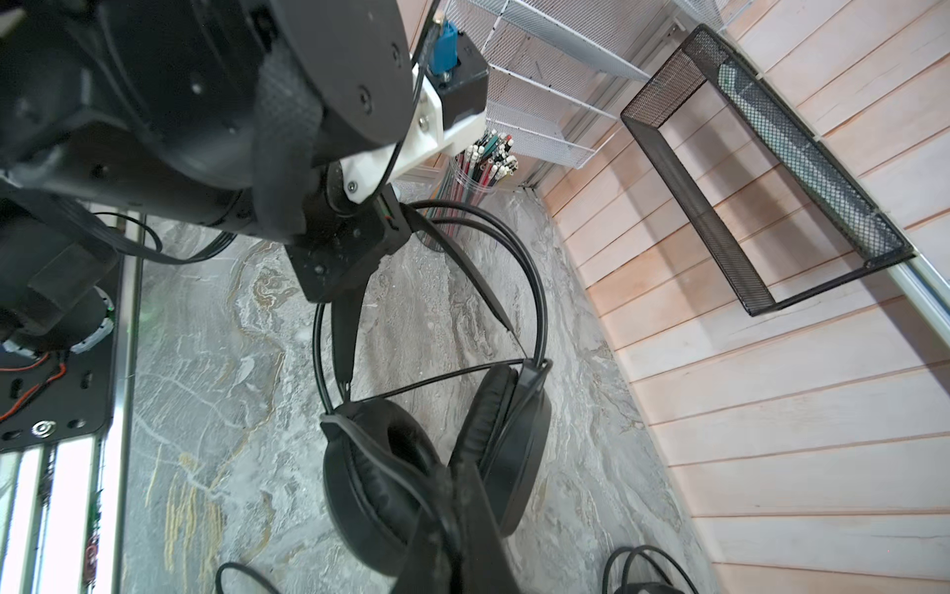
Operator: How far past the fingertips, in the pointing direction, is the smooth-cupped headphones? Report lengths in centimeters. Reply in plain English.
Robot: To be level with the smooth-cupped headphones, the gripper must still advance 6.4 cm.
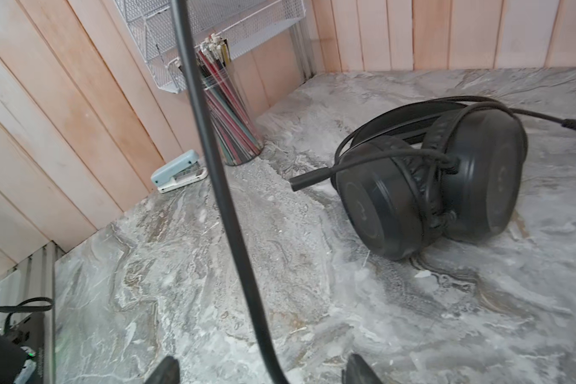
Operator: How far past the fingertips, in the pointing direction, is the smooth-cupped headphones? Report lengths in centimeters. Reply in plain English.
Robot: To be level with the smooth-cupped headphones, the gripper must still advance 12.7 cm.
